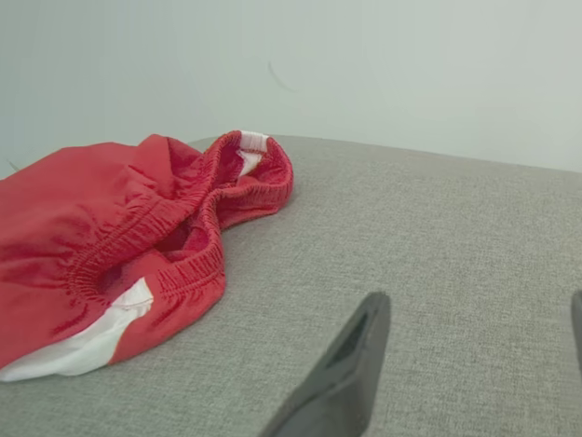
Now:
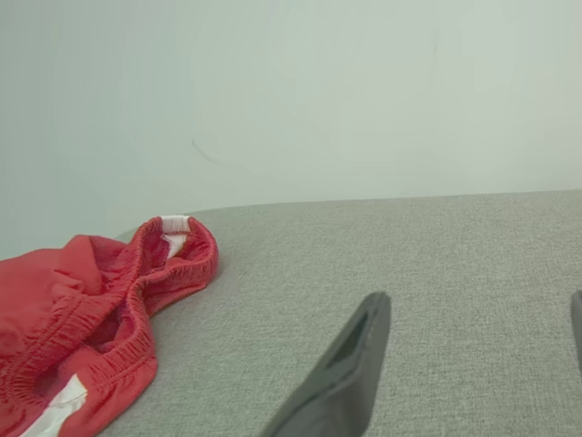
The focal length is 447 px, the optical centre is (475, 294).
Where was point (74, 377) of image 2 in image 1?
[141, 281]
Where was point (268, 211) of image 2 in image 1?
[340, 147]
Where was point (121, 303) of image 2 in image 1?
[194, 212]
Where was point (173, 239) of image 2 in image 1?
[248, 157]
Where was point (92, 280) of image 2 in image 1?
[166, 184]
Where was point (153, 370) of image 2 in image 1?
[221, 288]
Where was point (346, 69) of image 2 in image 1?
[439, 13]
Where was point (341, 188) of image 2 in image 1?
[408, 138]
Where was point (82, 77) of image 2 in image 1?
out of view
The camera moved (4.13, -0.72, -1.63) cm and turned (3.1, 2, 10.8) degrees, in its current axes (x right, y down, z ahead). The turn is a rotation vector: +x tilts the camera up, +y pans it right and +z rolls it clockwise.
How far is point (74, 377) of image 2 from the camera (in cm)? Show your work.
In image 1: (141, 281)
Lens distortion: too large to triangulate
Estimated depth ≈ 22.9 cm
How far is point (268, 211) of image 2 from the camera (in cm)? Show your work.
In image 1: (340, 147)
Lens distortion: small
With the camera's turn undone = (340, 147) rotated by (-3.1, -2, -10.8) degrees = (302, 201)
Parallax in x = 302 - 268 = 34 px
Pixels from centre = 302 - 475 = -173 px
Depth = (focal length · move right - pixels from centre · move ahead) / parallax = (447 · 4.13 - (-173) · (-1.63)) / 34 = (1846.11 - 281.99) / 34 = 1564.12 / 34 = 46.0 cm
